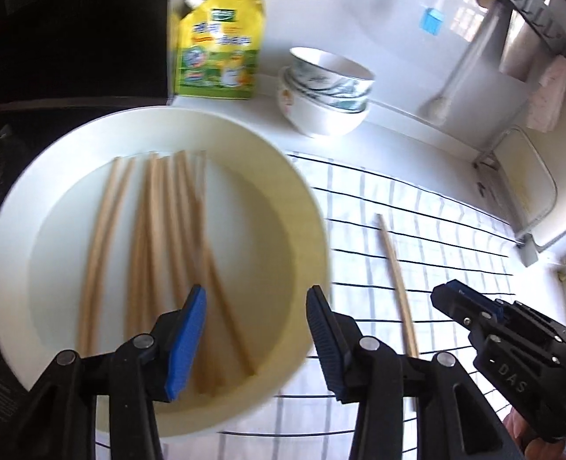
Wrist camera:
the surface at 325,155 ↔ the surface at 438,68 distance (centimetres): 28
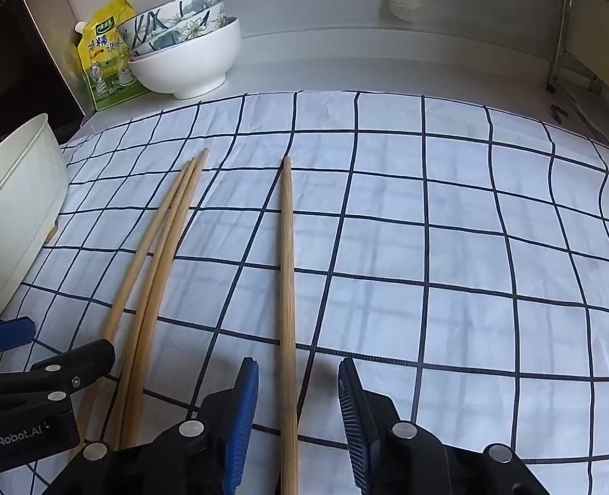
the surface at 326,480 ↔ the surface at 154,292 distance (centimetres): 13
